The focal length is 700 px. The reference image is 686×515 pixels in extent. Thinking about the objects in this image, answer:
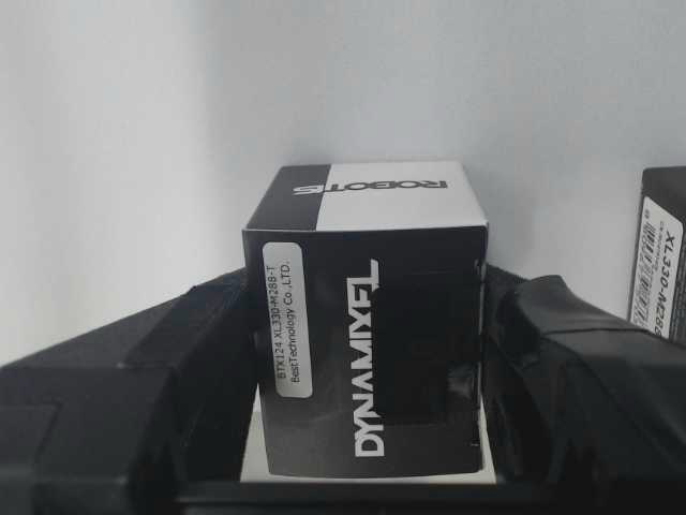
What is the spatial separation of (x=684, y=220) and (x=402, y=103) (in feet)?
0.217

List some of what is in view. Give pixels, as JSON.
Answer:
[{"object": "box", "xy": [370, 355]}]

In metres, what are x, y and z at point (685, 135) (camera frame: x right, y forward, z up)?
(0.080, 0.162, 0.031)

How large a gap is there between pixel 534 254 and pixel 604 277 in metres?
0.019

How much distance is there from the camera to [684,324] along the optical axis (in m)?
0.142

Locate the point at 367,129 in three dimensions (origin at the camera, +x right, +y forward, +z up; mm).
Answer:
(7, 168, 33)

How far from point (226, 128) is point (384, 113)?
38mm

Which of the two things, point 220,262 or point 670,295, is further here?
point 220,262

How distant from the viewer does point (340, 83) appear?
0.163 meters

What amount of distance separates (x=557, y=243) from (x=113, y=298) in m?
0.120

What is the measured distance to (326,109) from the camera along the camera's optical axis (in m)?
0.166

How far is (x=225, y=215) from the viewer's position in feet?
0.588

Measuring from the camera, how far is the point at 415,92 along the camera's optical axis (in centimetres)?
16.3

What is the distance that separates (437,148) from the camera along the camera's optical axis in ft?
0.552

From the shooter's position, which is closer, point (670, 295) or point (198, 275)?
point (670, 295)

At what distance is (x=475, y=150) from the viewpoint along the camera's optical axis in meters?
0.167

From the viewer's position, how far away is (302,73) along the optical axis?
0.163 m
